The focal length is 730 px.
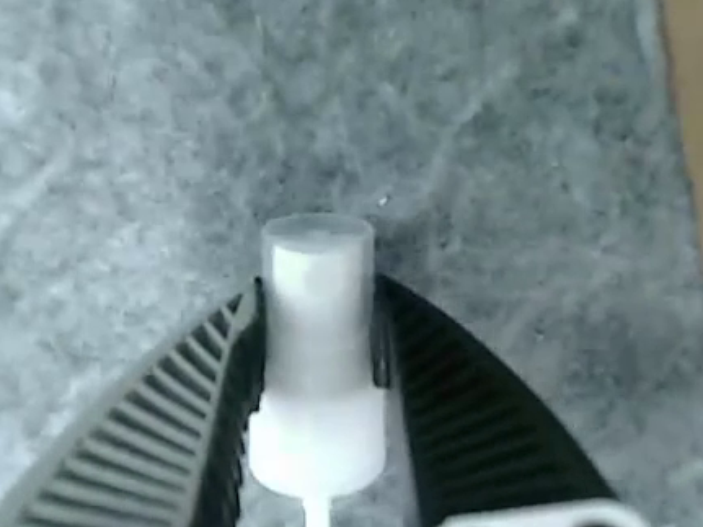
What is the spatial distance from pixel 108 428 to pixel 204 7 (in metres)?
0.060

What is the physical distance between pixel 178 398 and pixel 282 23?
0.182ft

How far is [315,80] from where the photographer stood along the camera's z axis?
0.360ft

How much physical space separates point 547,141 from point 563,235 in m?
0.016

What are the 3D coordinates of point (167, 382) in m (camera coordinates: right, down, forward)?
(-0.026, 0.016, 0.104)

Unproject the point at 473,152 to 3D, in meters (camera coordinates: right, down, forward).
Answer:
(0.019, -0.017, 0.114)

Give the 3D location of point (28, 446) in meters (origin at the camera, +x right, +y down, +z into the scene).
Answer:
(-0.058, 0.033, 0.135)

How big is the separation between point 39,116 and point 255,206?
0.035m

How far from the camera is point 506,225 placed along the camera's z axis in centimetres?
11.8

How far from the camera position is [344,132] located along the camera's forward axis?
113 millimetres

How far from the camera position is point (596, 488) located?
0.085 meters

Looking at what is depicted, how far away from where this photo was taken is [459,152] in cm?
11.4

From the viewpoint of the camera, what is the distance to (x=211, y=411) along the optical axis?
0.099 m

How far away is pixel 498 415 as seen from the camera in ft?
0.319

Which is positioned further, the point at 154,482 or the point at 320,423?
the point at 320,423

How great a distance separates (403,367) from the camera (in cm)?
10.7

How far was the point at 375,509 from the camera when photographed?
0.457ft
